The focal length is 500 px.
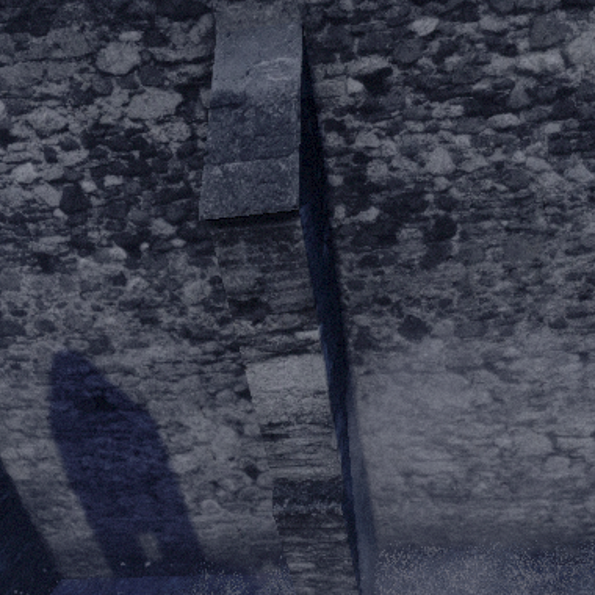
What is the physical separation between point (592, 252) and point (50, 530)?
710 cm

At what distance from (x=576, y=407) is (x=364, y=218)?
9.44 feet

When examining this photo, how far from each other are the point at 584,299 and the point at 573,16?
2.30m

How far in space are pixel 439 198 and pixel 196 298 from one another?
2.49 metres

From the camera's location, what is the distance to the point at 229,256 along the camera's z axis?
3.63 m

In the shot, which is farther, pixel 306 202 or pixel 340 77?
pixel 340 77

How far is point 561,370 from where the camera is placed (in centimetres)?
455

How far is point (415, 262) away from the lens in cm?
446

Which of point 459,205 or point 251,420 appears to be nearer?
point 459,205

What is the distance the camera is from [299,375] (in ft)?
12.8

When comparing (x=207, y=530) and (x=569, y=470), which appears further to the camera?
(x=207, y=530)

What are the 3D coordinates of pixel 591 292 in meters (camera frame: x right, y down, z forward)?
(2.67, -0.05, 4.21)

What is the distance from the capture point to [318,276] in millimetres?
3881

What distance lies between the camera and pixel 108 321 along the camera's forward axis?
5.37 metres

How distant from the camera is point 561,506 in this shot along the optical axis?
16.9ft

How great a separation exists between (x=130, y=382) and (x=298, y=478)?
7.51 ft

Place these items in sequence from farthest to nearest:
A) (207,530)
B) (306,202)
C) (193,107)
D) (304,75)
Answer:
(207,530)
(193,107)
(304,75)
(306,202)

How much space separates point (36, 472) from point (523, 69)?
6.69 meters

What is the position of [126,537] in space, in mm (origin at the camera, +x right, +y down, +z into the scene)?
(-2097, 3033, 6590)

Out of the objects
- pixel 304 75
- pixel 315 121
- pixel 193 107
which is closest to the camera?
pixel 304 75

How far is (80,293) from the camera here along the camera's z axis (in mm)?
5312

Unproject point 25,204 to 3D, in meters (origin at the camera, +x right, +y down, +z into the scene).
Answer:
(-2.41, -0.83, 5.05)

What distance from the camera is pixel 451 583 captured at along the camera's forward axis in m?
5.24
